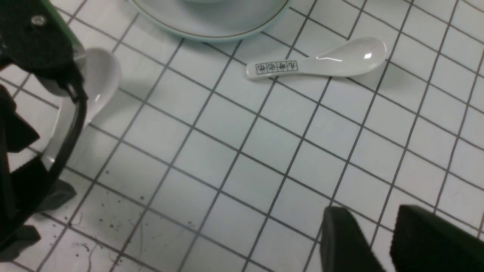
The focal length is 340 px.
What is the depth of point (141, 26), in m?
0.325
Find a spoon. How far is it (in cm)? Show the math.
Pixel: (358, 56)
Opposite edges: (267, 77), (386, 50)
Apparent size = √((386 - 267)² + (77 - 50)²) = 122 px
Real size ≈ 11.6 cm
Depth = focal length · real size / apparent size = 340 · 11.6 / 122 = 32.3 cm
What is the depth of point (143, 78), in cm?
31.4
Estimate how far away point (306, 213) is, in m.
0.310
